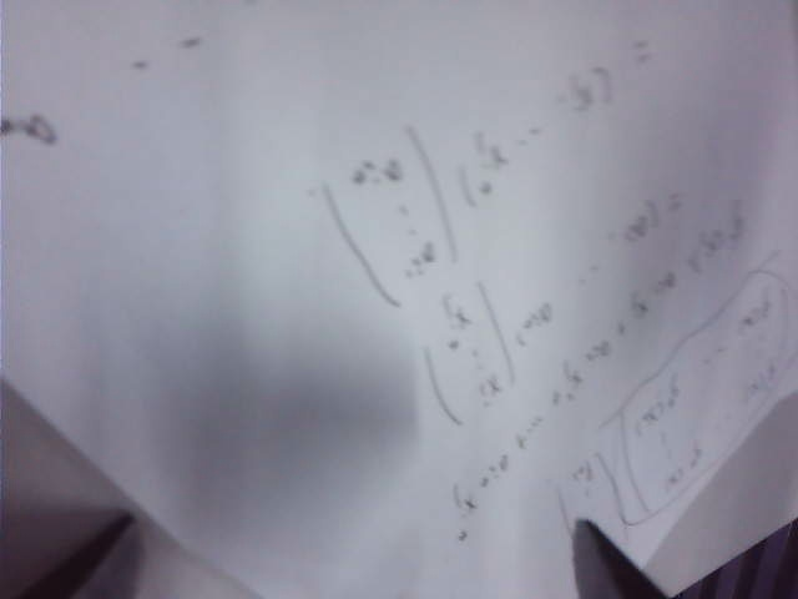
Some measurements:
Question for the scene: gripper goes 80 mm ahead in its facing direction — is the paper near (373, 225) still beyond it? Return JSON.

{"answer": false}

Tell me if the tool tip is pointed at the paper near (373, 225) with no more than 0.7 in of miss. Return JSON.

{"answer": false}

